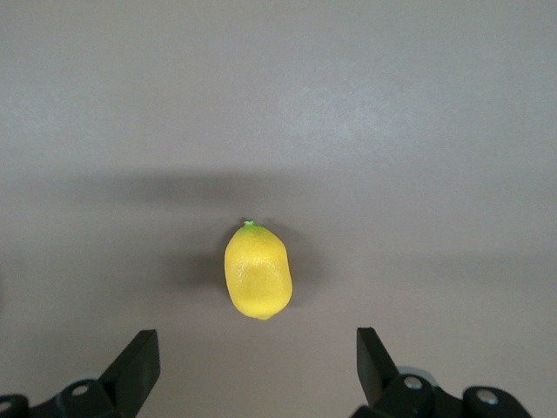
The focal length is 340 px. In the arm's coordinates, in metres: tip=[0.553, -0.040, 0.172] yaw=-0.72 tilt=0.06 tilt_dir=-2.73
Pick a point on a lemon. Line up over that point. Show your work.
Lemon: pixel (256, 260)
Spot straight below the gripper: (270, 251)
Error right in the picture ≈ -0.012 m
Error up in the picture ≈ -0.006 m
Picture right, in the arm's axes = (cos(yaw), sin(yaw)) = (cos(-0.72), sin(-0.72)) = (0.752, -0.659)
Picture up, in the arm's axes = (-sin(yaw), cos(yaw)) = (0.659, 0.752)
Move = error right * picture right + error up * picture up = -0.012 * (0.752, -0.659) + (-0.006) * (0.659, 0.752) = (-0.013, 0.003) m
Goal = tip + move = (0.553, -0.040) + (-0.013, 0.003) = (0.540, -0.037) m
Length of the move = sqrt((-0.013)^2 + 0.003^2) = 0.013 m
Lined up before moving (within 0.02 m)? 0.013 < 0.02, so yes
